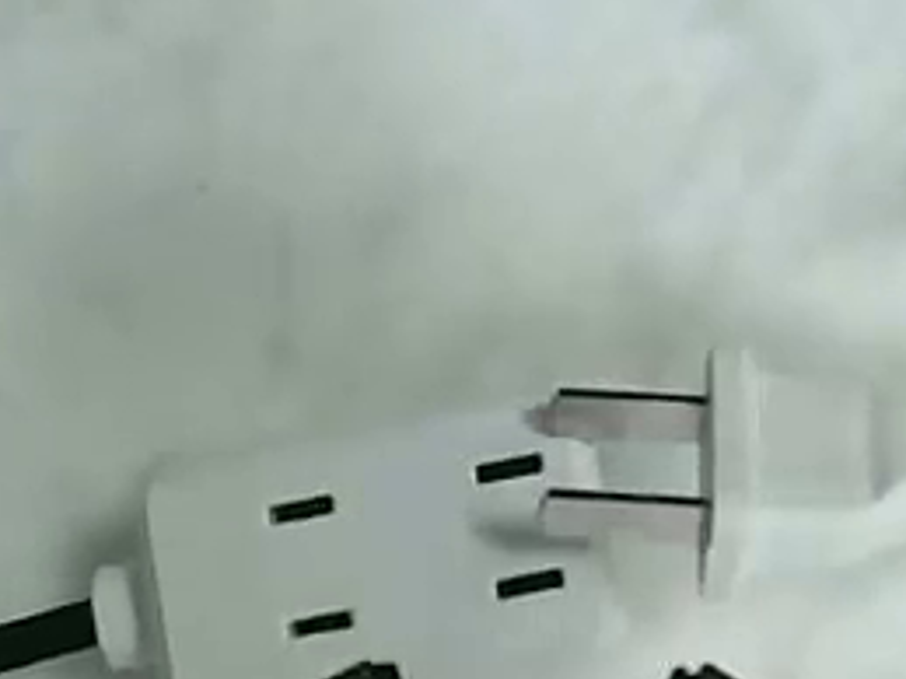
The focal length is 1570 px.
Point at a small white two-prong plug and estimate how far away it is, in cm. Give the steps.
Location: (820, 477)
Edge pixels: (804, 380), (840, 570)
Size in the image = sqrt((840 - 804)^2 + (570 - 380)^2) = 193 px
Actual size: about 2.1 cm
Distance = focal length * actual size / size in the image = 1570 * 2.1 / 193 = 17.1 cm
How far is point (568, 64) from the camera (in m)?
0.183
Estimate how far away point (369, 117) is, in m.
0.187
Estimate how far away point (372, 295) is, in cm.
18.4
